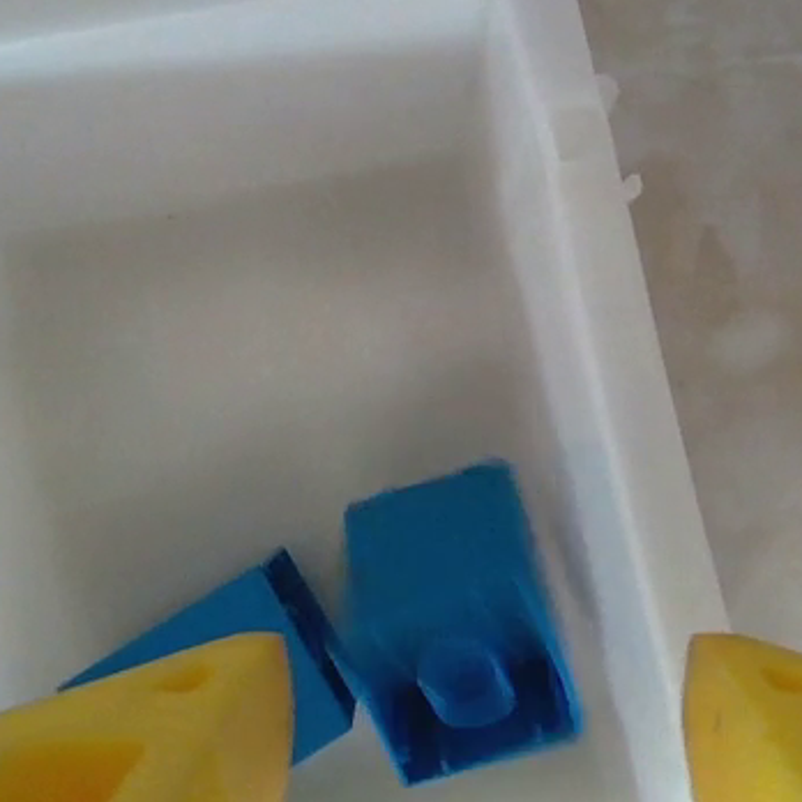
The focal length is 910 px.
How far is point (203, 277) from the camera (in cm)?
19.0
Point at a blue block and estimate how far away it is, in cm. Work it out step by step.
Pixel: (452, 648)
Edges: (406, 490), (484, 760)
Apparent size = √((484 - 406)² + (760 - 490)²) = 281 px
Real size ≈ 4.5 cm
Distance from the camera = focal length · real size / apparent size = 910 · 4.5 / 281 = 14.6 cm
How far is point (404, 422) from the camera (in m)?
0.191
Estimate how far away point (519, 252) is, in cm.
19.3
